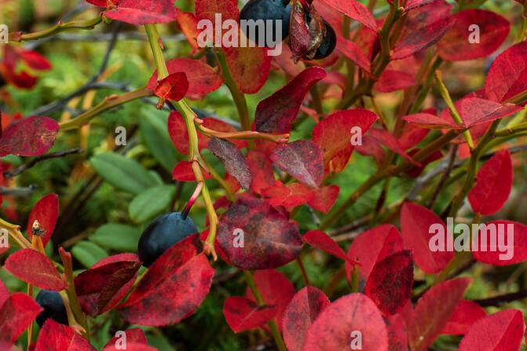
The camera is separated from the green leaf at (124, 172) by 8.8 inches.
